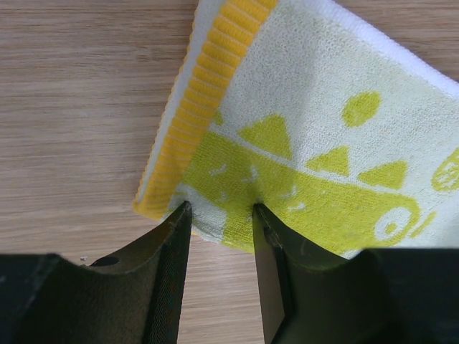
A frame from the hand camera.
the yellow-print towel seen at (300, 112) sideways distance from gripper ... 0.03 m to the right.
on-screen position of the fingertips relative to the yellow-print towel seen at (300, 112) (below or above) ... Below.
